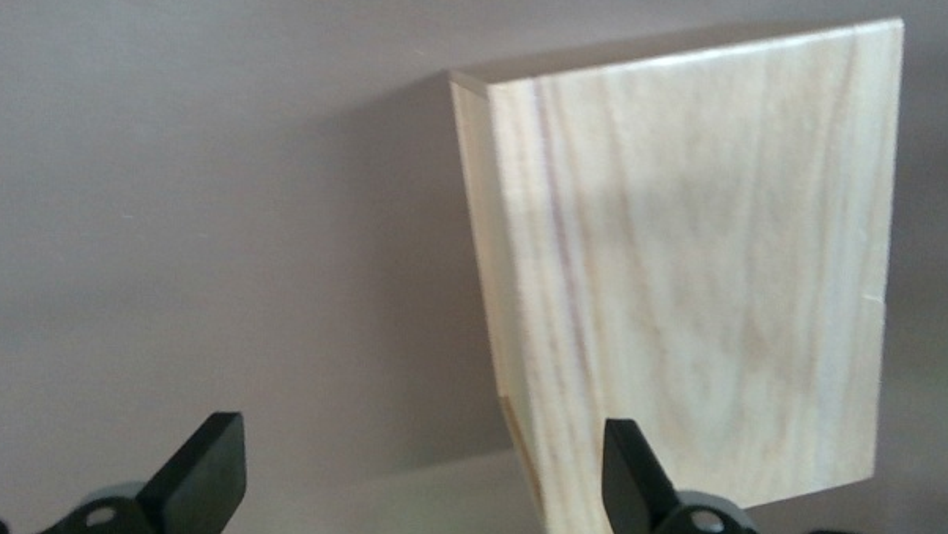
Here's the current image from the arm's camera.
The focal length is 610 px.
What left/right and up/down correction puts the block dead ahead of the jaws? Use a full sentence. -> In the wrist camera view, aligning the jaws with the block takes a move of 146 mm right and 59 mm up.
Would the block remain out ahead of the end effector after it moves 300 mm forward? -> No.
